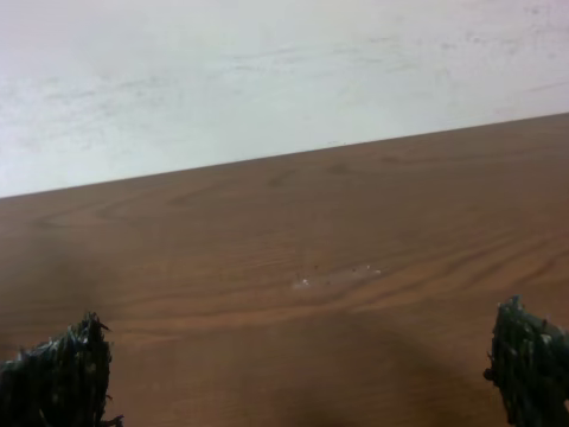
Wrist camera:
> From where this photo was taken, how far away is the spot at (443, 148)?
563 mm.
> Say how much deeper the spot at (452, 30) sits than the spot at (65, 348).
462 mm.
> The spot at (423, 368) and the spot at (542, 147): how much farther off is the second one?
255 mm.
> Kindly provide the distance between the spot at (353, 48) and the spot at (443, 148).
197 mm.
